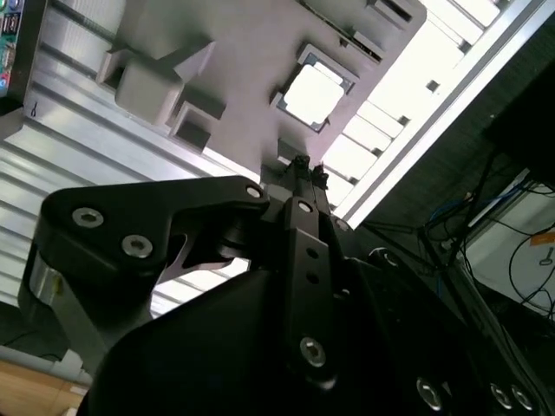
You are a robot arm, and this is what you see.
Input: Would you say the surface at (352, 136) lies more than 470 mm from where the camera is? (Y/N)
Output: N
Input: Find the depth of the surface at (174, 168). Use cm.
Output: approx. 37 cm
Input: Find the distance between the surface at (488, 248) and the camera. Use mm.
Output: approx. 1308 mm
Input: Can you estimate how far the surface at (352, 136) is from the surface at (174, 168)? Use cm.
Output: approx. 19 cm
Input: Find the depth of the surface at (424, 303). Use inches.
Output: approx. 4 in
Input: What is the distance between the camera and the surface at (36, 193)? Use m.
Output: approx. 0.39 m
